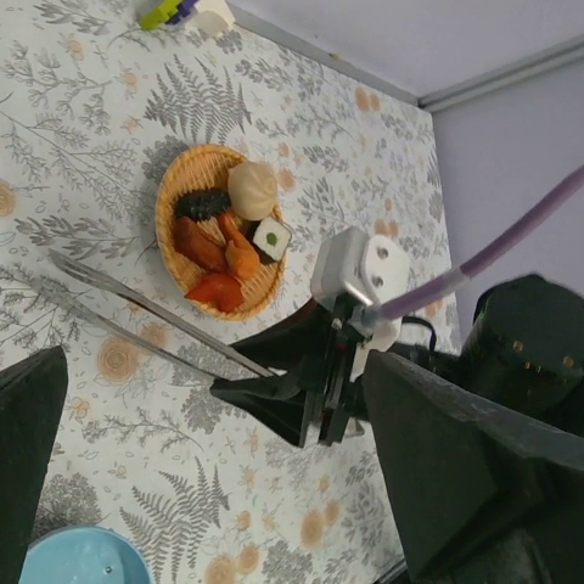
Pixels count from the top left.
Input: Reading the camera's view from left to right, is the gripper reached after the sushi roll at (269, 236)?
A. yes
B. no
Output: B
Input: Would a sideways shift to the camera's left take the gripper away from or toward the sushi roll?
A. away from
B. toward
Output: A
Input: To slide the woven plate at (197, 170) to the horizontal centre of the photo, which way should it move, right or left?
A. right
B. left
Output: A
